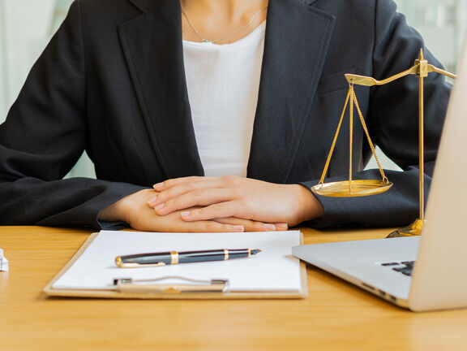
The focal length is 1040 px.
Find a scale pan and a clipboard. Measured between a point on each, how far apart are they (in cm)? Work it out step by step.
Scale pan: at (352, 188), depth ≈ 112.4 cm
Clipboard: at (169, 288), depth ≈ 89.8 cm
Difference in the image plane ≈ 21.6 cm
Depth difference = 112.4 - 89.8 = 22.6 cm
Straight-line distance = sqrt(difference in the image plane^2 + depth difference^2) = sqrt(21.6^2 + 22.6^2) = 31.3 cm
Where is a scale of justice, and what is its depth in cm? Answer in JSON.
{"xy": [383, 182], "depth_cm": 116.5}
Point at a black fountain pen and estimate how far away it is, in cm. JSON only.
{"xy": [182, 257], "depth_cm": 97.6}
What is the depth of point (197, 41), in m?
1.611
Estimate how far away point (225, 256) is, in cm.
98.6
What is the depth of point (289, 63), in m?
1.497
